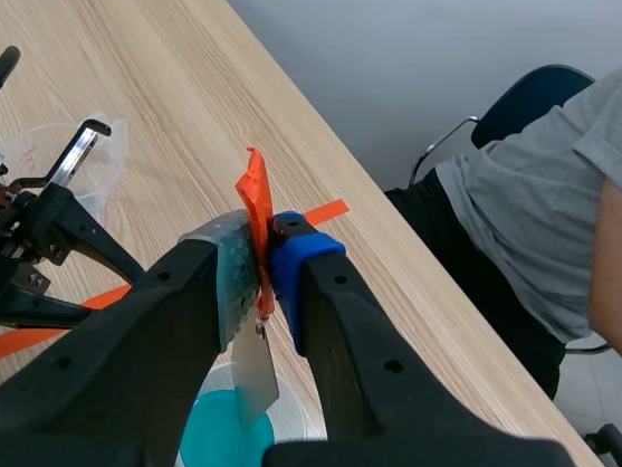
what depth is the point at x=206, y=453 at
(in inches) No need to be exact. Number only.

14

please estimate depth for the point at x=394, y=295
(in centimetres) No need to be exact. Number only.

50

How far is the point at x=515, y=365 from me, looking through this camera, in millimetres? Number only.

499

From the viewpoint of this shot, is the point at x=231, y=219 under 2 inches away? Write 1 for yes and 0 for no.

0

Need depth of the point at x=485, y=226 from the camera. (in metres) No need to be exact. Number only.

0.75

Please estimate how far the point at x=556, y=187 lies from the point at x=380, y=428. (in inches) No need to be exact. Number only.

27

